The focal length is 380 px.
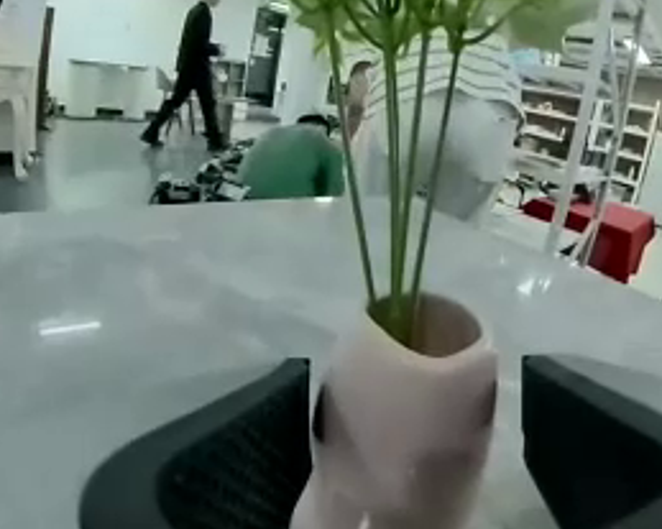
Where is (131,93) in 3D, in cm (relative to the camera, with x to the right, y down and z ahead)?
(-254.3, -196.5, 435.4)

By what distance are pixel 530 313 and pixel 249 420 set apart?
0.348 metres

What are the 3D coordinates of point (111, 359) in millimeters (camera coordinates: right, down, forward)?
(-140, 63, 245)

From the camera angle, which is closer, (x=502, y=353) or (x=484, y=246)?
(x=502, y=353)

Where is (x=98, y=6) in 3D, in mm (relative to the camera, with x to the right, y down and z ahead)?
(-2900, -2795, 3701)

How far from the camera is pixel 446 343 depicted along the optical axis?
0.338ft

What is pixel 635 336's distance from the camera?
32.1 cm

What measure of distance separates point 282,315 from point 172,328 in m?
0.082

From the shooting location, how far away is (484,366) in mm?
89

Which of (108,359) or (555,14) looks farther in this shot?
(108,359)

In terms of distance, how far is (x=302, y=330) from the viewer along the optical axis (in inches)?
11.93

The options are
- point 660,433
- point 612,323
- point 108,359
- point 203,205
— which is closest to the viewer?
point 660,433

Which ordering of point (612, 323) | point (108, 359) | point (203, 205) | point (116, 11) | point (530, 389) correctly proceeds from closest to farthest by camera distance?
point (530, 389), point (108, 359), point (612, 323), point (203, 205), point (116, 11)

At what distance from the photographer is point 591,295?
15.58 inches

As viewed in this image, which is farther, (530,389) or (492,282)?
(492,282)

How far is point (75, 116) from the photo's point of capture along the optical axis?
13.642 ft

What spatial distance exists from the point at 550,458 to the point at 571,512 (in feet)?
0.042

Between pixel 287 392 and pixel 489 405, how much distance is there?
48mm

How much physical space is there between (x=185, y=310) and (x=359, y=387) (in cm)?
23.9

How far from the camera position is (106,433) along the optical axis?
0.197 meters

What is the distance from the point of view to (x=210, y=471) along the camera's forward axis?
65mm

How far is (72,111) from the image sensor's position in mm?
4119

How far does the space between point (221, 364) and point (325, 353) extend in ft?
0.232
